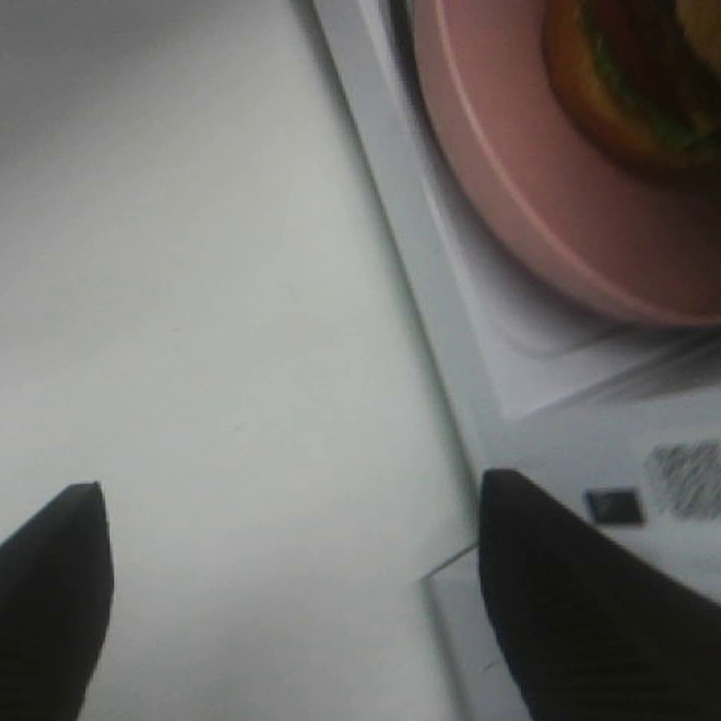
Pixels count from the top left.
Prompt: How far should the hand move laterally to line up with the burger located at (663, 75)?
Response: 14.6 centimetres to the right, roughly.

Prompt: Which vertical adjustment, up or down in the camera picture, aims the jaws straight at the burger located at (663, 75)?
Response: Nudge it up.

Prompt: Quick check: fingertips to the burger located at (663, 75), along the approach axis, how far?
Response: Roughly 19.8 centimetres ahead of the tips.

